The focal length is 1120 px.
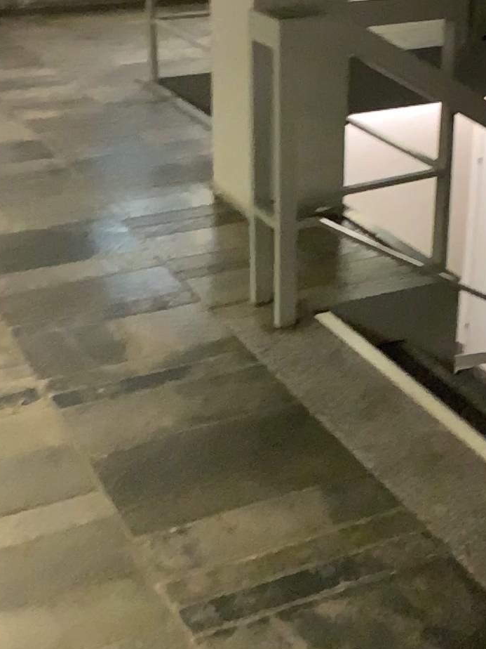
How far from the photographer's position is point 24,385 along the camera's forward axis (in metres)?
3.00

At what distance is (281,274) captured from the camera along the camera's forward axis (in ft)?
10.5

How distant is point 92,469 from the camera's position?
8.68ft

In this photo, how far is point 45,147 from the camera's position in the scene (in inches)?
190

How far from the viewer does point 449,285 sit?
143 inches

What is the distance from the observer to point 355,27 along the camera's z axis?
3.10 m

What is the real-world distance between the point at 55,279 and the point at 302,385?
103 cm

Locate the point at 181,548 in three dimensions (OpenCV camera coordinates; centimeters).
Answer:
(-13, 46, 238)

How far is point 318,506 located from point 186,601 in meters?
0.41

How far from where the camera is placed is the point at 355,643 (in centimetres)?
212

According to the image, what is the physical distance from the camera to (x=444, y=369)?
11.5 ft

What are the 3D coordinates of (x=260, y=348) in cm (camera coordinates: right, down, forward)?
(5, 7, 318)

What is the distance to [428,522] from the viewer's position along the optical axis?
2444 mm

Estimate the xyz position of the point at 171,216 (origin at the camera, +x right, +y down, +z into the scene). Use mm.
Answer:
(-265, -397, 4106)
